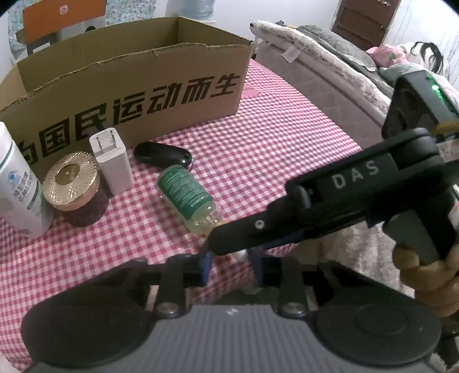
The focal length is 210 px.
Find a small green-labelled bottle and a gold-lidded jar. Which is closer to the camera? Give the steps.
Small green-labelled bottle: pixel (192, 202), depth: about 16.4 cm
Gold-lidded jar: pixel (74, 187), depth: about 13.7 cm
Comparison: 13.7 < 16.4
Answer: gold-lidded jar
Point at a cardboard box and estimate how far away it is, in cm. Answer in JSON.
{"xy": [153, 78], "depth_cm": 17.4}
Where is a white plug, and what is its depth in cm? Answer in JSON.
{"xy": [107, 145], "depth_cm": 16.1}
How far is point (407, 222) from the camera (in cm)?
9.1
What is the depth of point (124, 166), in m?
0.17
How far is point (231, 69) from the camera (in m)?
0.22
